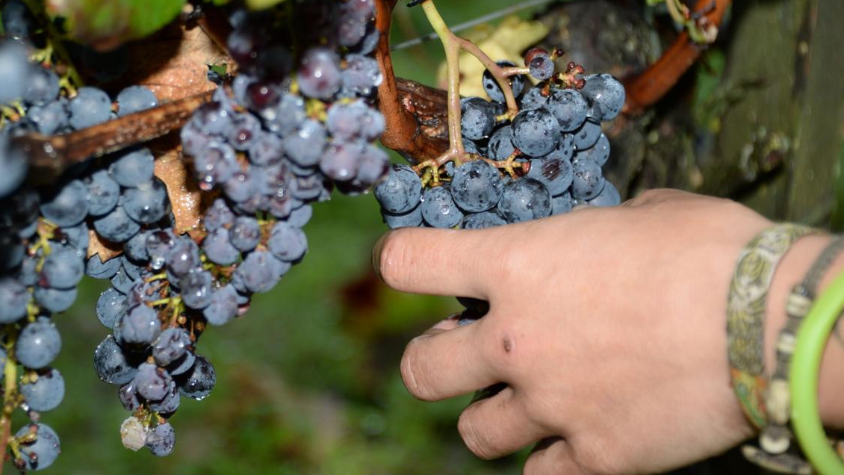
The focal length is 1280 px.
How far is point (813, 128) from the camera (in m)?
0.703
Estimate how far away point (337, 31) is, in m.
0.396
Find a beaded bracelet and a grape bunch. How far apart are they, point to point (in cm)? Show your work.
Beaded bracelet: at (754, 314), depth ≈ 40.0 cm
Grape bunch: at (256, 202), depth ≈ 40.1 cm
Gap across the image ≈ 16.0 cm
Depth gap = 40.1 - 40.0 = 0.1 cm
Distance = √(gap across the image² + depth gap²) = √(16.0² + 0.1²) = 16.0 cm
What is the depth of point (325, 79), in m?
0.387
